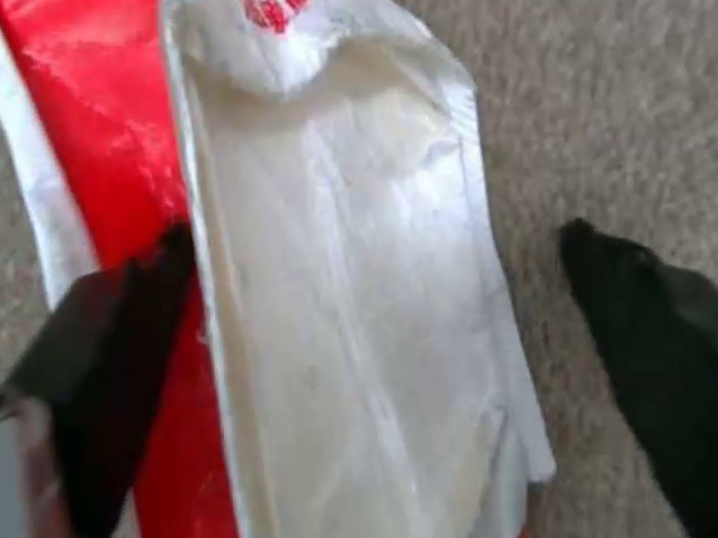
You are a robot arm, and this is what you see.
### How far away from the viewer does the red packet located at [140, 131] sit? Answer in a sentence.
It's about 0.119 metres away.

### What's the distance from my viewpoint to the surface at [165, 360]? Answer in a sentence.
I'd estimate 0.108 metres.

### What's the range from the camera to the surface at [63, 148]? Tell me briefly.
Somewhere near 0.118 metres.

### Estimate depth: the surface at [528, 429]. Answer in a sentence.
I'd estimate 0.121 metres.

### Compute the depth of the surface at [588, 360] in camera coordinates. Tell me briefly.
Estimated at 0.124 metres.

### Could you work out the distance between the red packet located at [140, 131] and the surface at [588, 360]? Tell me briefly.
0.106 metres

